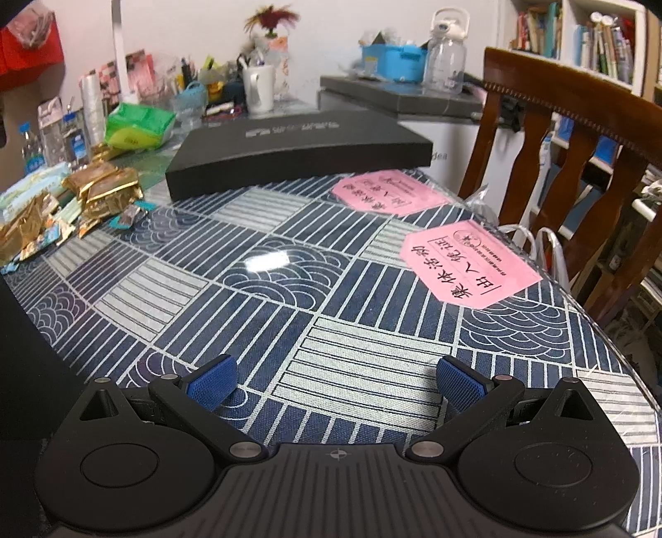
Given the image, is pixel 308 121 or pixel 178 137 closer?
pixel 308 121

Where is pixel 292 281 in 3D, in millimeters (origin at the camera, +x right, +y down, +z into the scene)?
(-30, -3, 205)

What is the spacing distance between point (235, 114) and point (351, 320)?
691 mm

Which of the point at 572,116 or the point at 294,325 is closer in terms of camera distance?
the point at 294,325

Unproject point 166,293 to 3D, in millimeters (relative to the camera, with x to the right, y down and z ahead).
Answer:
(-120, 6, 194)

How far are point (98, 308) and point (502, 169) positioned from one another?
2.892 ft

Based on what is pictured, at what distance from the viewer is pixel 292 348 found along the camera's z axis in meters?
0.16

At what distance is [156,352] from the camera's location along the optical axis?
0.16 metres

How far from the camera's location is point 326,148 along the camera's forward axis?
317 mm

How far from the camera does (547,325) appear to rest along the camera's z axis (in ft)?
0.57

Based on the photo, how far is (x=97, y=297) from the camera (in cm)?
18.8

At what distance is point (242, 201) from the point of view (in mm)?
292

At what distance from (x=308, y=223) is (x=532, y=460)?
0.24 m

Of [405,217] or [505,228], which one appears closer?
[405,217]

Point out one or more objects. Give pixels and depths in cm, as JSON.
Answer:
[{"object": "flat black box", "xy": [298, 149], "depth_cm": 30.9}]

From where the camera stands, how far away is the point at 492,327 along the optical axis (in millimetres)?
175

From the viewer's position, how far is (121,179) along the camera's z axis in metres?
0.29

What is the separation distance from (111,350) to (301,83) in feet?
3.44
